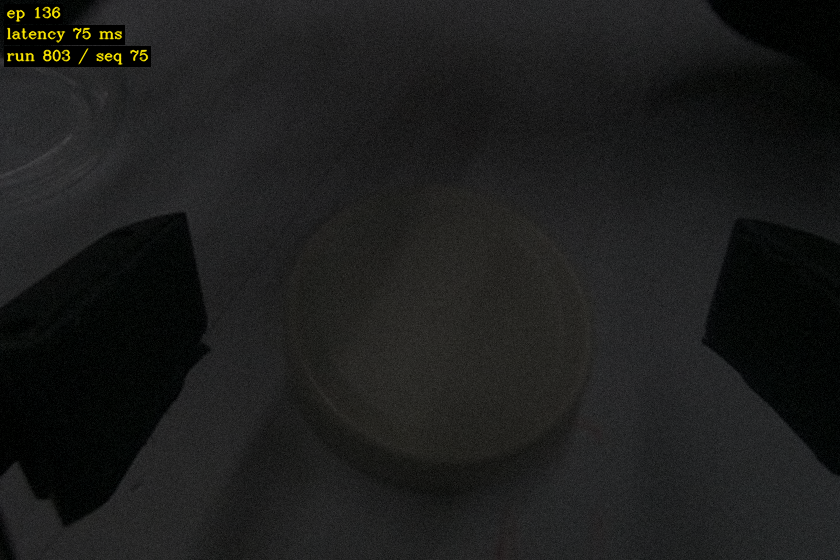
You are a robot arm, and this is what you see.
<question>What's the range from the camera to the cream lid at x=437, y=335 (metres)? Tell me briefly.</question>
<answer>The cream lid at x=437, y=335 sits about 0.127 m away.</answer>
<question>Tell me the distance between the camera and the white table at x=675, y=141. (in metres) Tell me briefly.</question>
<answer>Approximately 0.209 m.</answer>
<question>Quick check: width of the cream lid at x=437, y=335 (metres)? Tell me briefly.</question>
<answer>Roughly 0.078 m.</answer>
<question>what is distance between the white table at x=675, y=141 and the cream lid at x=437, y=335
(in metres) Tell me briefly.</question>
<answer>It's about 0.149 m.</answer>
